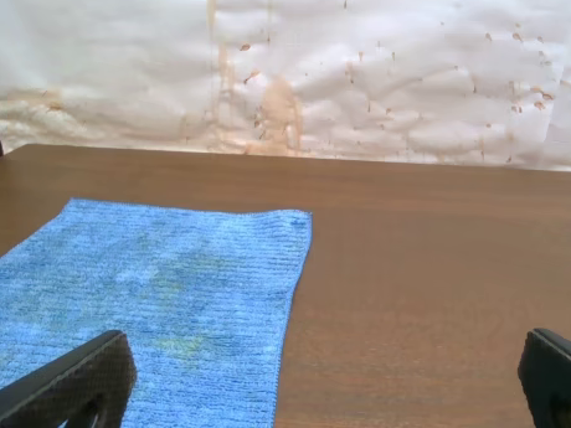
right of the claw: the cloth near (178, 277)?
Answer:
nope
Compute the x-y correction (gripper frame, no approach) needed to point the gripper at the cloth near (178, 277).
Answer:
left by 144 millimetres, then down by 151 millimetres
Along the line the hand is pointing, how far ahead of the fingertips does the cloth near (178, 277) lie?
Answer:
about 224 millimetres
